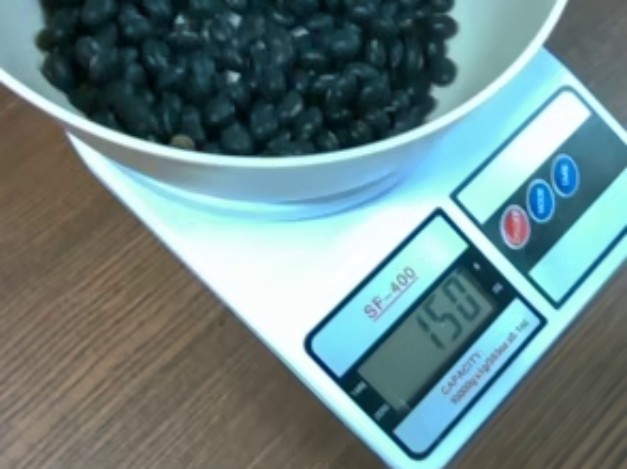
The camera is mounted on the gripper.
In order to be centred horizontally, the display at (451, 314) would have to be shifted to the left.
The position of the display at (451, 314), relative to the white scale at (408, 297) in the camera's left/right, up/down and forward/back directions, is 1.5 cm right, 0.6 cm down and 0.3 cm forward.
